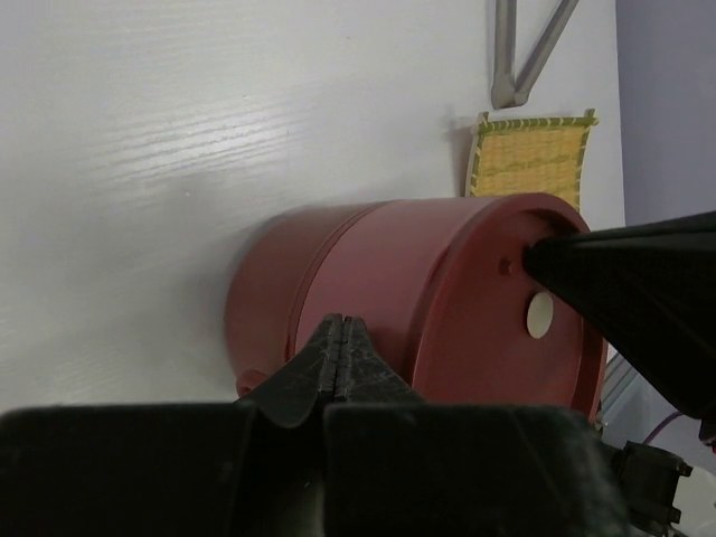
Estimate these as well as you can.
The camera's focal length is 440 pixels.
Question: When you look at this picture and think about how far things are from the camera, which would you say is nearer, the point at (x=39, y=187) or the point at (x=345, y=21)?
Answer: The point at (x=39, y=187).

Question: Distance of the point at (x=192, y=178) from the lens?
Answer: 24.3 cm.

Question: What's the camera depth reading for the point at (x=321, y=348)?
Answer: 10.9 cm.

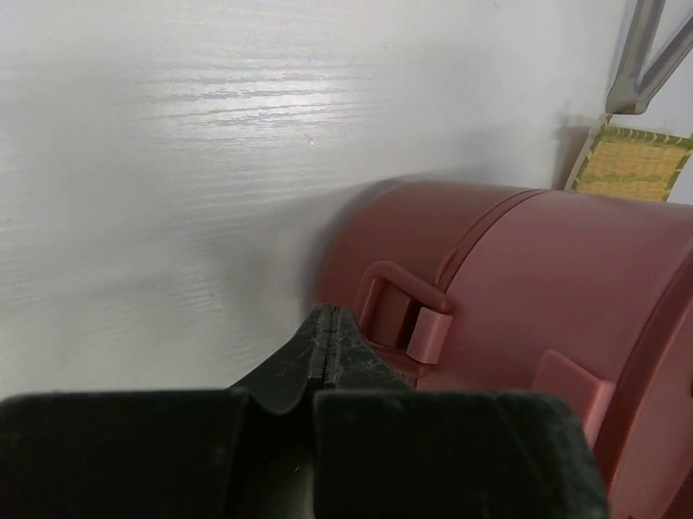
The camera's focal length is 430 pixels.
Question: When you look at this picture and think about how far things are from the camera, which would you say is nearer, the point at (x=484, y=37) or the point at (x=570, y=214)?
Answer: The point at (x=570, y=214).

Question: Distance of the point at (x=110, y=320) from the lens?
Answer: 18.0 cm.

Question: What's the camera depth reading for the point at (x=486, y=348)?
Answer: 14.6 cm.

